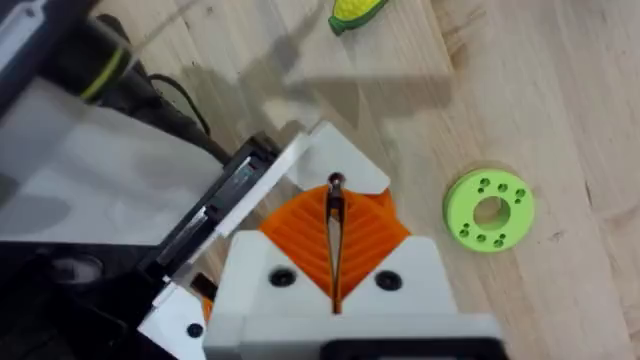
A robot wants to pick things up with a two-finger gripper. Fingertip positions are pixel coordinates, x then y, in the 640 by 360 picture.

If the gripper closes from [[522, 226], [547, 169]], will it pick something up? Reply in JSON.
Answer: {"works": false, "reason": "finger_hits_object"}

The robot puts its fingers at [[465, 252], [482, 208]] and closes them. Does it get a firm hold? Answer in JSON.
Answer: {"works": true}

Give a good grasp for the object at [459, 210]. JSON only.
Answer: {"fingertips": [[454, 241], [489, 161]]}

